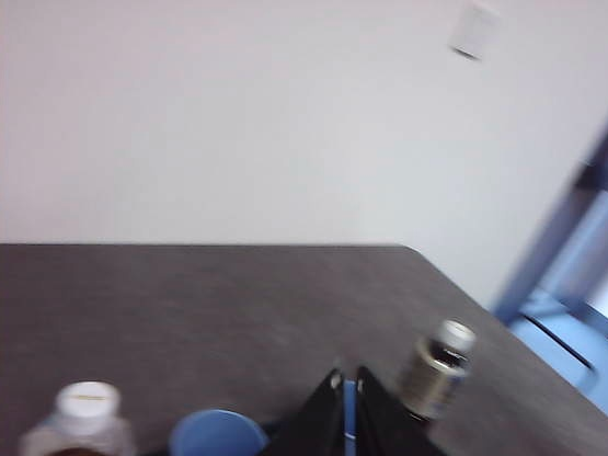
Question: To line the gripper up with the bottle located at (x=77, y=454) along the image's horizontal axis, should it move left or right?
Answer: left

Question: The bottle is where the cup has to end up. Which way does it move, left or right?
Answer: left

Question: For the bottle to reach the cup, which depth direction relative to the camera is needed: farther or closer?
Answer: farther

